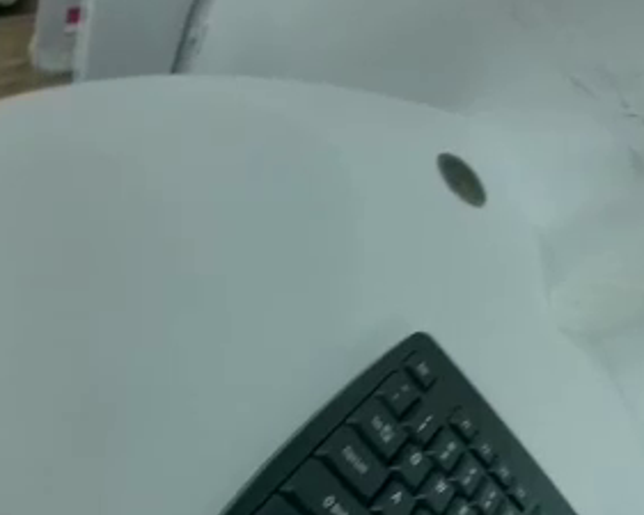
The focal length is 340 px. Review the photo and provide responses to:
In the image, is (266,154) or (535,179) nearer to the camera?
(266,154)

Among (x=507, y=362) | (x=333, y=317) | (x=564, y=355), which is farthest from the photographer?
(x=564, y=355)

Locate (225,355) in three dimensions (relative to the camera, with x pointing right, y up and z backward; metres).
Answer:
(-0.049, -0.045, -0.174)

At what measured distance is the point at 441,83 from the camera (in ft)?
1.474

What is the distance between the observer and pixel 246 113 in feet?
0.918

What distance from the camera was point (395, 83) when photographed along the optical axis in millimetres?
410

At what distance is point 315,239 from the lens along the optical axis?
0.238 meters

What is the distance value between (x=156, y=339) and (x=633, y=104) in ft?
1.520

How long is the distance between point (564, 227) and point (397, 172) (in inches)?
8.69

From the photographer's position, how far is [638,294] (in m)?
0.235

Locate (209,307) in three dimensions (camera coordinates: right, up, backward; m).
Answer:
(-0.057, -0.023, -0.186)

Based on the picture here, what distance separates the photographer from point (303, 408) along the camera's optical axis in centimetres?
17.0

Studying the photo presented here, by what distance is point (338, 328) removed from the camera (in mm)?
206

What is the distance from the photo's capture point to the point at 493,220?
1.149ft

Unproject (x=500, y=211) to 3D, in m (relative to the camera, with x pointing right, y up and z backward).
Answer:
(0.193, 0.062, -0.369)

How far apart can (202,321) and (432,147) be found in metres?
0.296

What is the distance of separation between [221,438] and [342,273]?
0.123 meters

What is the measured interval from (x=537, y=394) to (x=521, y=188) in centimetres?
27.2

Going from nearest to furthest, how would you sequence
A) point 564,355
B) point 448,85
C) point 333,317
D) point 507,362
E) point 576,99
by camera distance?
point 333,317 → point 507,362 → point 564,355 → point 576,99 → point 448,85

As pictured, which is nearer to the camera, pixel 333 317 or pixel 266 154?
pixel 333 317

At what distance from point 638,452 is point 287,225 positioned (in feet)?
1.538

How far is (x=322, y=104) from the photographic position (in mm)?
325
